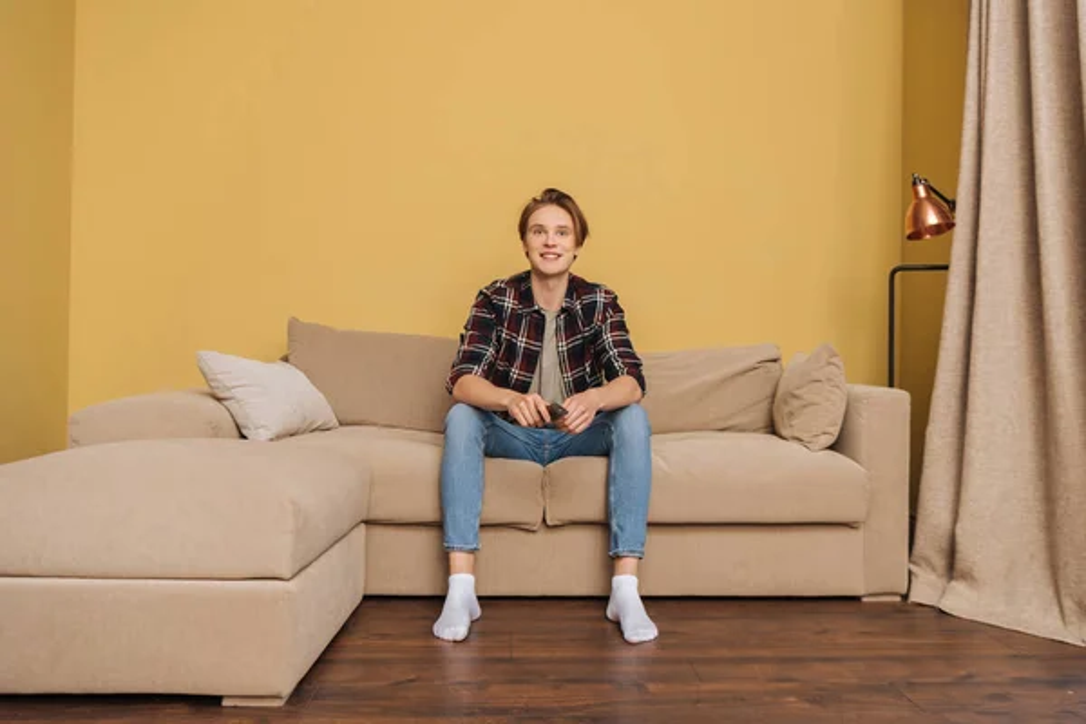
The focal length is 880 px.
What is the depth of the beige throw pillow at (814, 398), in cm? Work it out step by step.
Endpoints: (819, 345), (819, 451)
True size ≈ 30.8 cm
Size in the image = 451 − 345 = 106 px
Depth = focal length × true size / size in the image = 880 × 30.8 / 106 = 255.7 cm
